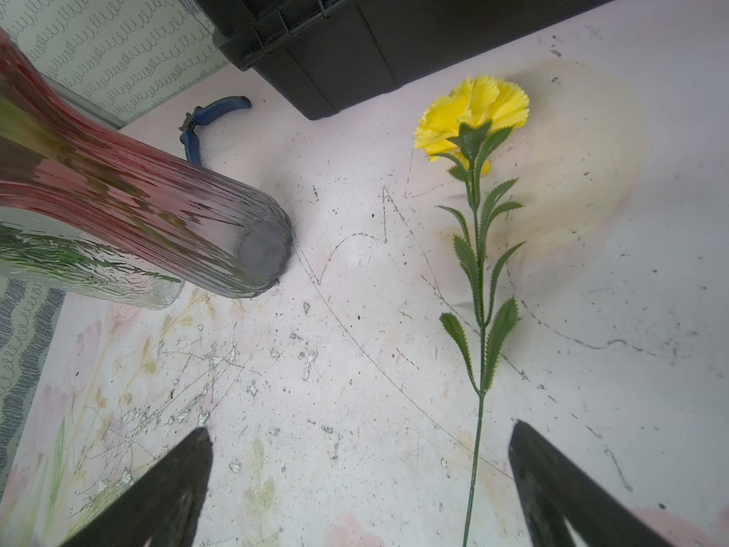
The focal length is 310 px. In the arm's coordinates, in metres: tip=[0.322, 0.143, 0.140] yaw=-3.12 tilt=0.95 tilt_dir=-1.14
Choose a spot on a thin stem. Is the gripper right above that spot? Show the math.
Thin stem: at (481, 394)
Going straight down, the gripper lands at: (454, 420)
Gap right in the image ≈ 0.022 m
Gap up in the image ≈ 0.015 m
Image right, in the arm's axes = (cos(yaw), sin(yaw)) = (cos(-3.12), sin(-3.12)) = (-1.000, -0.022)
Image up, in the arm's axes = (-sin(yaw), cos(yaw)) = (0.022, -1.000)
Move = gap right * image right + gap up * image up = 0.022 * (-1.000, -0.022) + 0.015 * (0.022, -1.000) = (-0.022, -0.015) m
New position = tip + move = (0.322, 0.143) + (-0.022, -0.015) = (0.300, 0.128) m
Length of the move = sqrt((-0.022)^2 + (-0.015)^2) = 0.027 m
Lined up (within 0.02 m)? 0.027 >= 0.02, so no
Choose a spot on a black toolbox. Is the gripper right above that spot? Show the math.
Black toolbox: at (335, 52)
Going straight down, the gripper lands at: (454, 420)
Gap right in the image ≈ -0.050 m
Gap up in the image ≈ 0.258 m
Image right, in the arm's axes = (cos(yaw), sin(yaw)) = (cos(-3.12), sin(-3.12)) = (-1.000, -0.022)
Image up, in the arm's axes = (-sin(yaw), cos(yaw)) = (0.022, -1.000)
Move = gap right * image right + gap up * image up = -0.050 * (-1.000, -0.022) + 0.258 * (0.022, -1.000) = (0.056, -0.257) m
New position = tip + move = (0.322, 0.143) + (0.056, -0.257) = (0.378, -0.114) m
Length of the move = sqrt(0.056^2 + (-0.257)^2) = 0.263 m
Lined up (within 0.02 m)? 0.263 >= 0.02, so no
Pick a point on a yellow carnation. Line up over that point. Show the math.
Yellow carnation: at (484, 99)
Going straight down, the gripper lands at: (454, 420)
Gap right in the image ≈ 0.051 m
Gap up in the image ≈ 0.171 m
Image right, in the arm's axes = (cos(yaw), sin(yaw)) = (cos(-3.12), sin(-3.12)) = (-1.000, -0.022)
Image up, in the arm's axes = (-sin(yaw), cos(yaw)) = (0.022, -1.000)
Move = gap right * image right + gap up * image up = 0.051 * (-1.000, -0.022) + 0.171 * (0.022, -1.000) = (-0.047, -0.172) m
New position = tip + move = (0.322, 0.143) + (-0.047, -0.172) = (0.275, -0.029) m
Length of the move = sqrt((-0.047)^2 + (-0.172)^2) = 0.178 m
Lined up before moving (within 0.02 m)? 0.178 >= 0.02, so no
